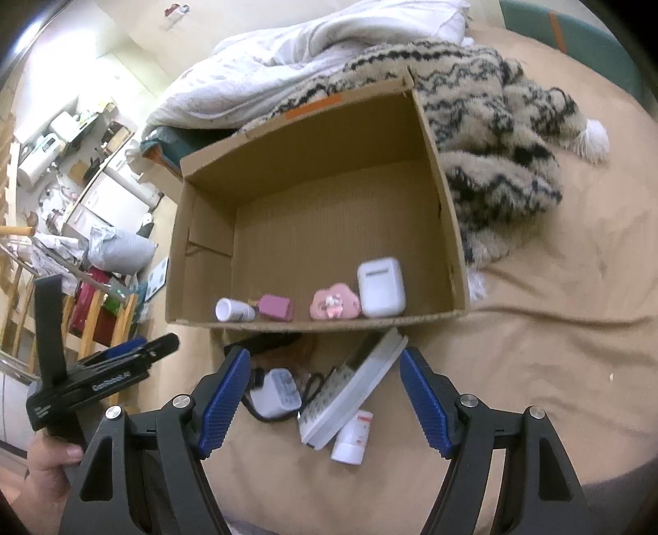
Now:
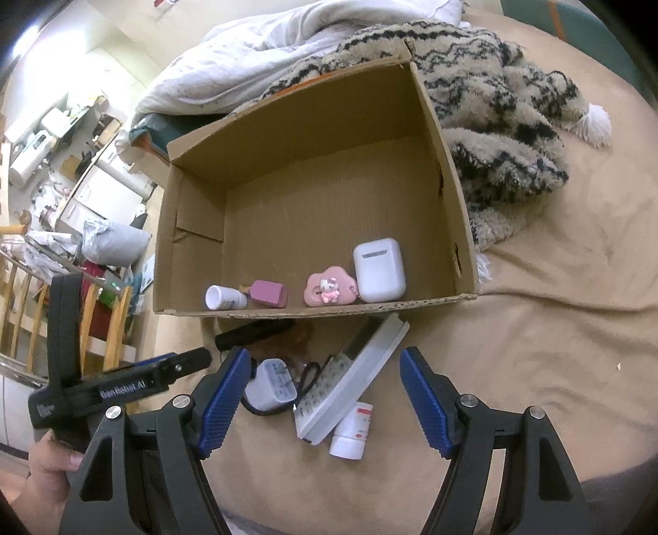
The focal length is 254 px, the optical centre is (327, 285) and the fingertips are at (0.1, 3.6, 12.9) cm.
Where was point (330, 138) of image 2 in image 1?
[336, 160]
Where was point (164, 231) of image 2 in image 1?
[177, 244]
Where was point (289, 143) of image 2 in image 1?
[298, 164]
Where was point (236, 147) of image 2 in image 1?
[247, 167]
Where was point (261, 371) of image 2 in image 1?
[268, 380]
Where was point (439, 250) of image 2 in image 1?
[438, 269]
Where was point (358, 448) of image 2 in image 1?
[359, 453]
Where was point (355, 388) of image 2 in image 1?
[357, 397]
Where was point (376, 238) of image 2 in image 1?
[379, 258]
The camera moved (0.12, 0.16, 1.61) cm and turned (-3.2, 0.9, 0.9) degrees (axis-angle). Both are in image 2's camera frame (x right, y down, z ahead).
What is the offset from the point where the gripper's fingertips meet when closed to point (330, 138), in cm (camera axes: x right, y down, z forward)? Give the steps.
In image 1: (336, 160)
Lens distortion: too large to triangulate
Estimated depth ≈ 24.2 cm
Right of the camera ≈ 0.3 cm
Down from the camera ≈ -15.9 cm
Offset = (right, down, depth) - fingertips = (0.3, -15.9, 24.2) - (0.1, 3.6, 12.9) = (0.2, -19.5, 11.3) cm
Between the fingers? no
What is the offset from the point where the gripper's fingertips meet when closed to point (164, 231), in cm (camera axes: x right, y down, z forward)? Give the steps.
In image 1: (177, 244)
Lens distortion: too large to triangulate
Estimated depth ≈ 23.8 cm
Right of the camera ≈ -18.3 cm
Down from the camera ≈ -6.1 cm
Offset = (right, down, depth) - fingertips = (-18.3, -6.1, 23.8) - (0.1, 3.6, 12.9) = (-18.4, -9.7, 10.9) cm
Between the fingers? no
